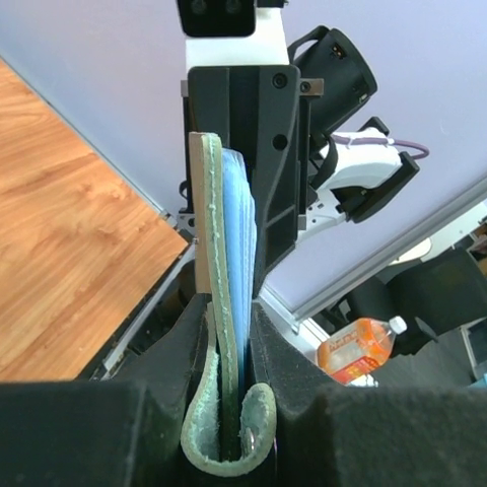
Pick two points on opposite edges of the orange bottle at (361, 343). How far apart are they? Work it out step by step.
Physical size: about 9.7 cm
Edge pixels: (350, 325), (376, 367)
Size in the image = sqrt((376 - 350)^2 + (367 - 325)^2) = 49 px
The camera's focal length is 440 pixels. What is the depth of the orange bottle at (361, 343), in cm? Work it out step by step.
Depth = focal length * physical size / size in the image = 440 * 9.7 / 49 = 87.1 cm
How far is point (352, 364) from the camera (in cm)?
88.7
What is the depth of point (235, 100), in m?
0.225
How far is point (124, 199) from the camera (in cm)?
83.6
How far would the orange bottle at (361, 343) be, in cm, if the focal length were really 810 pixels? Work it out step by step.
Depth = focal length * physical size / size in the image = 810 * 9.7 / 49 = 160.3 cm
